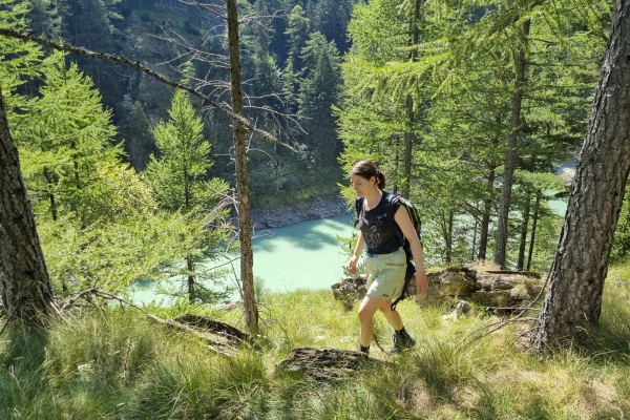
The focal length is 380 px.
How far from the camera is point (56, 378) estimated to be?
2416mm

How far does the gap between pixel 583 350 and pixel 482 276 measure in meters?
3.27

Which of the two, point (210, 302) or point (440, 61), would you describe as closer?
point (440, 61)

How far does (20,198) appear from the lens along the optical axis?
292cm

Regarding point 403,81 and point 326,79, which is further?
point 326,79

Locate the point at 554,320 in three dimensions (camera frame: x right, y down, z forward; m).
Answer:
(1.79, 0.83, 2.83)

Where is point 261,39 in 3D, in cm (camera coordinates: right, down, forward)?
(-704, -2266, 5028)

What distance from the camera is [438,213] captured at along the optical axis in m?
13.6

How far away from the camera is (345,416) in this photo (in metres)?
2.01

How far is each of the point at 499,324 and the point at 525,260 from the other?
1691 centimetres

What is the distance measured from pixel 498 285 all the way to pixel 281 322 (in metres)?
3.23

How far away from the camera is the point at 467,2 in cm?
486

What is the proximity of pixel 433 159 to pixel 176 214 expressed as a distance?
861 centimetres

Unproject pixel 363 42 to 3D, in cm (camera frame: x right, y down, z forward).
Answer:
(141, -483, 1091)

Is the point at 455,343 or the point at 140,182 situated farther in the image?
the point at 140,182

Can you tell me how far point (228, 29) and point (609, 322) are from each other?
4.51 m

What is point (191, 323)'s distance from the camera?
3.56 metres

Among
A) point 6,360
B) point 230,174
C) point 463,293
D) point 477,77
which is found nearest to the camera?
point 6,360

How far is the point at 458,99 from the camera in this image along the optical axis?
30.6 ft

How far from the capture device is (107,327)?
2883 millimetres

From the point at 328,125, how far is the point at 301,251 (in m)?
17.6

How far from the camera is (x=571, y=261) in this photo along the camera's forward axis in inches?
106

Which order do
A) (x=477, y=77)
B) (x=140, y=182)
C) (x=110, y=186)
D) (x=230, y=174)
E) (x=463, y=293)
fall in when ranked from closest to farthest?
(x=463, y=293), (x=477, y=77), (x=110, y=186), (x=140, y=182), (x=230, y=174)
